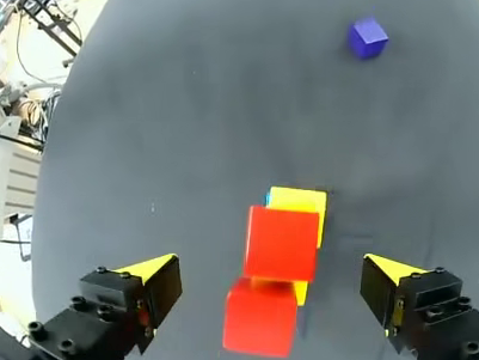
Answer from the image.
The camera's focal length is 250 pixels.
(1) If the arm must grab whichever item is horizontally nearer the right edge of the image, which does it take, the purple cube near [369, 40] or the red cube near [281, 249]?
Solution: the purple cube
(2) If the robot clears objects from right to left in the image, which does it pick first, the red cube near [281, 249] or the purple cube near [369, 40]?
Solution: the purple cube
